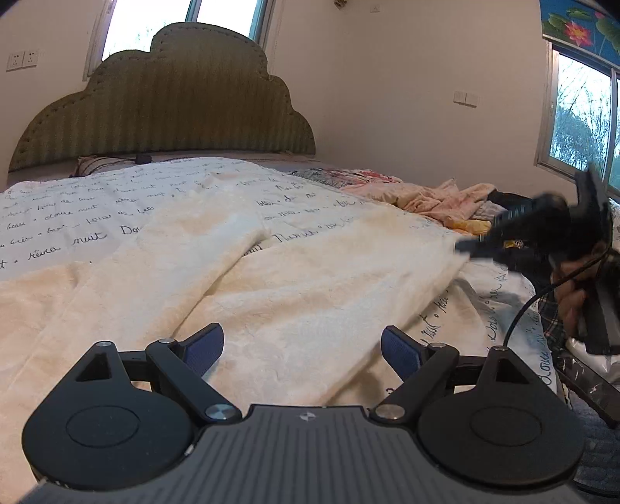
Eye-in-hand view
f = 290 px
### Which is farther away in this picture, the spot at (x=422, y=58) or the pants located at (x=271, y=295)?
the spot at (x=422, y=58)

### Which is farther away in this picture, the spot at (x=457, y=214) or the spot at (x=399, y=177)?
the spot at (x=399, y=177)

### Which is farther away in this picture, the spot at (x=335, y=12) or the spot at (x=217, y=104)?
the spot at (x=335, y=12)

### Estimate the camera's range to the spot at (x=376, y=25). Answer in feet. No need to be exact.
6 feet

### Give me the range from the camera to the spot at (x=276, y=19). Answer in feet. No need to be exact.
5 feet

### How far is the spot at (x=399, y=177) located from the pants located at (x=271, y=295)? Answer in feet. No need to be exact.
7 feet

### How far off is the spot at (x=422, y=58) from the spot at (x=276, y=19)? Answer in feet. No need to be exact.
4 feet

